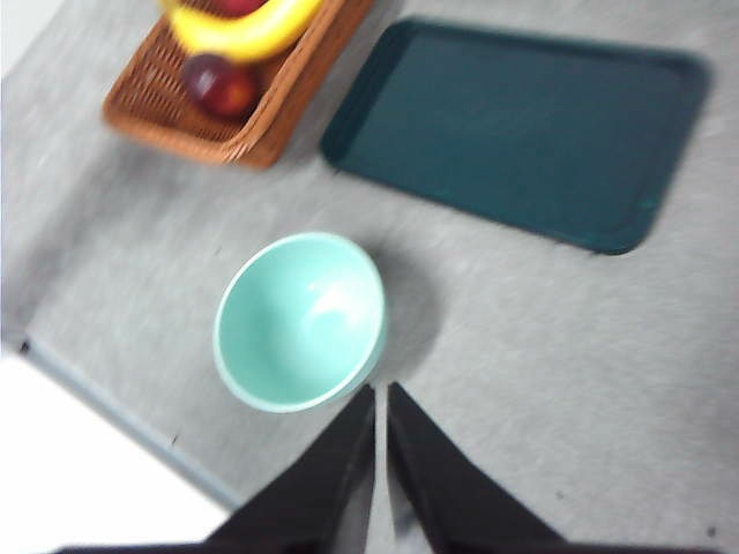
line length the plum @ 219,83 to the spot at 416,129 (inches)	6.7
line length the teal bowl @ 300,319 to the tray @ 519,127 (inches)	8.6
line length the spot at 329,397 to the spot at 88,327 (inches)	11.2
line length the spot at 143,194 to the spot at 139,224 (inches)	1.3
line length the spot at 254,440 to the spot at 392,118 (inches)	10.9
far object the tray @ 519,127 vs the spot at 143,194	spot at 143,194
